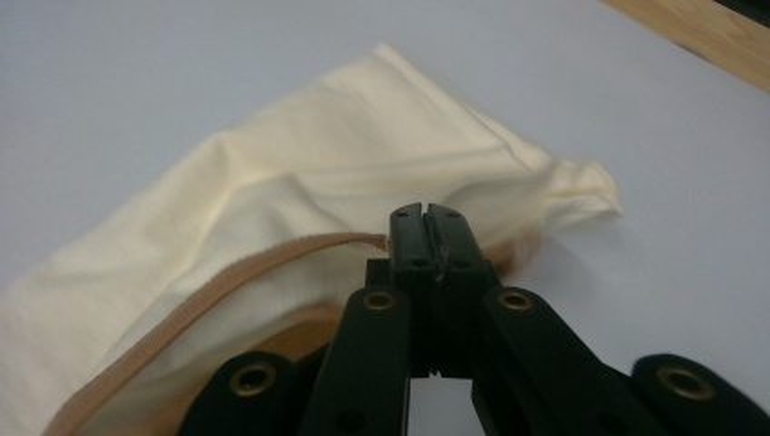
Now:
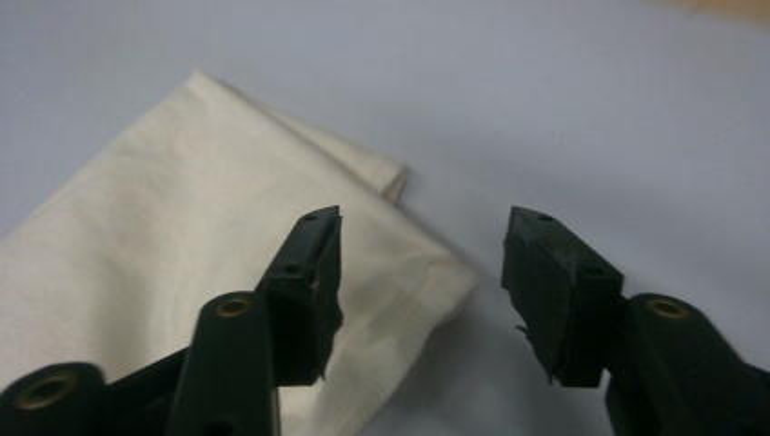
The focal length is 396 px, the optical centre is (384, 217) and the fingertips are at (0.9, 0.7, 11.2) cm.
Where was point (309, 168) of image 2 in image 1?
[468, 127]
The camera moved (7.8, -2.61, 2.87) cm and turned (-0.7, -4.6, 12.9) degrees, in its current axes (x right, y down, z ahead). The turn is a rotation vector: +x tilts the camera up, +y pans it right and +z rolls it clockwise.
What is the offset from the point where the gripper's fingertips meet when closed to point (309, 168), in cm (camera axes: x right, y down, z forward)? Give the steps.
Match in image 1: (468, 127)
Lens distortion: small
With the camera's turn undone = (468, 127) rotated by (0.7, 4.6, -12.9) degrees = (478, 100)
Disparity in x = 478 - 309 = 169 px
Pixels from centre = 478 - 384 = 94 px
Depth = (focal length × move right - pixels from centre × move ahead) / disparity = (396 × 7.8 - 94 × 2.87) / 169 = (3088.8 - 269.78) / 169 = 2819.02 / 169 = 16.7 cm
Right of the camera = (x - centre x) × depth / focal length = (309 - 384) × 16.7 / 396 = -3.2 cm
Down from the camera = (y - centre y) × depth / focal length = (168 - 217) × 16.7 / 396 = -2.1 cm
From the fingertips = (right, down, depth) - fingertips = (-3.2, -2.1, 16.7) - (0.9, 0.7, 11.2) = (-4.1, -2.8, 5.5) cm
Between the fingers? no
